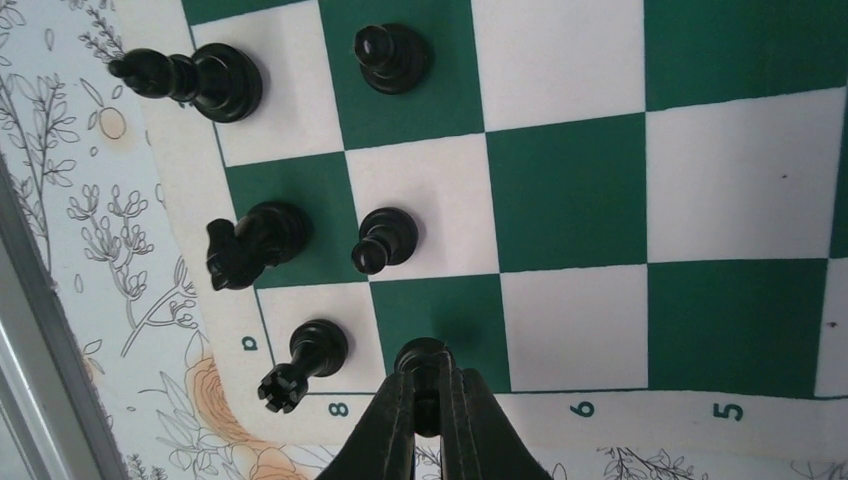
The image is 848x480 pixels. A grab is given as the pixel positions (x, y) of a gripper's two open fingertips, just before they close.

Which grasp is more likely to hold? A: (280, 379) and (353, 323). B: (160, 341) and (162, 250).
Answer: A

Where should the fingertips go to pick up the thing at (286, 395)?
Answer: [[247, 386], [387, 308]]

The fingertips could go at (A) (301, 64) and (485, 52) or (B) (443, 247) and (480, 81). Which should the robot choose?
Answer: A

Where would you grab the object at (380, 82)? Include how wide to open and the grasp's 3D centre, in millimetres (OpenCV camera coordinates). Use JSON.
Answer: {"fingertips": [[339, 21], [452, 104]], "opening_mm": 33, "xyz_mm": [-7, -42, 100]}

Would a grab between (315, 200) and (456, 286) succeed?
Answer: Yes

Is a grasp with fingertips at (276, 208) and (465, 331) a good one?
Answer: No

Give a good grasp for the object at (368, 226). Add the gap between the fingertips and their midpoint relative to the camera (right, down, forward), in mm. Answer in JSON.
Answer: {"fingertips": [[360, 285], [415, 187]], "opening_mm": 32, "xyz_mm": [-10, -1, 113]}

